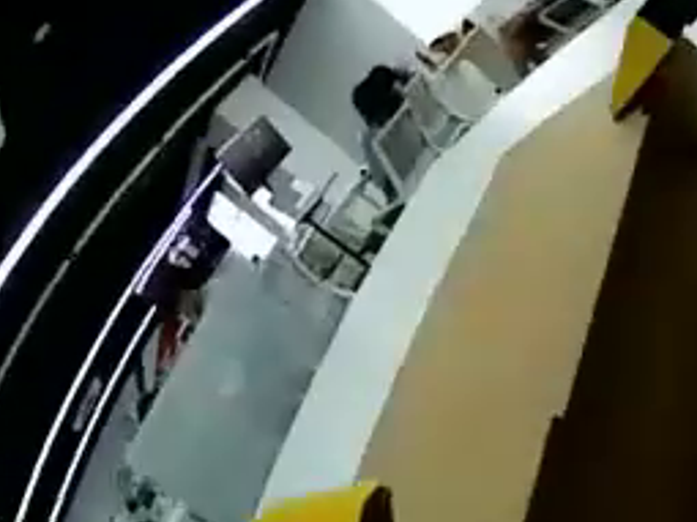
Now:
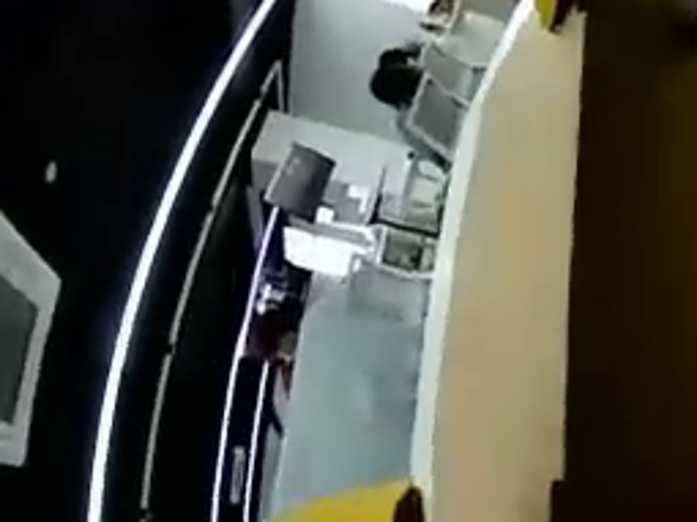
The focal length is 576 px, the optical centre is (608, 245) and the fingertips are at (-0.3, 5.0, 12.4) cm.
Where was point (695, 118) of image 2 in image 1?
out of view
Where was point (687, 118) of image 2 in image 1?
[694, 213]
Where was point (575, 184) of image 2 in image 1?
[612, 243]
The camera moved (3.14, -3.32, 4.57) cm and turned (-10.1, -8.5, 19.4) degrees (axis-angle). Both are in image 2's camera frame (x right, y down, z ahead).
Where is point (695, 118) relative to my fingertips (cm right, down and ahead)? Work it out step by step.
Match in image 1: out of view, so can't triangulate
Depth ~ 17.9 cm
Right of the camera = (x - centre x) * depth / focal length = (695 - 608) * 17.9 / 576 = 2.7 cm
Down from the camera = (y - centre y) * depth / focal length = (118 - 245) * 17.9 / 576 = -3.9 cm
From the fingertips = (right, down, depth) - fingertips = (2.7, -3.9, 17.9) - (-0.3, 5.0, 12.4) = (3.0, -8.9, 5.5) cm
Is that point where the fingertips would close? no
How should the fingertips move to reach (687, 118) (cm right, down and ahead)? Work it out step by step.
Match in image 1: (694, 213)
Lens distortion: small
With the camera's turn undone = (694, 213) rotated by (10.1, 8.5, -19.4) degrees = (752, 64)
Parallax in x = 752 - 687 = 65 px
Pixels from centre = 752 - 608 = 144 px
Depth = (focal length * move right - pixels from centre * move ahead) / parallax = (576 * 3.14 - 144 * 4.57) / 65 = (1808.64 - 658.08) / 65 = 1150.56 / 65 = 17.7 cm
Right of the camera = (x - centre x) * depth / focal length = (687 - 608) * 17.7 / 576 = 2.4 cm
Down from the camera = (y - centre y) * depth / focal length = (118 - 245) * 17.7 / 576 = -3.9 cm
From the fingertips = (right, down, depth) - fingertips = (2.4, -3.9, 17.7) - (-0.3, 5.0, 12.4) = (2.7, -8.9, 5.3) cm
Is that point where the fingertips would close? no
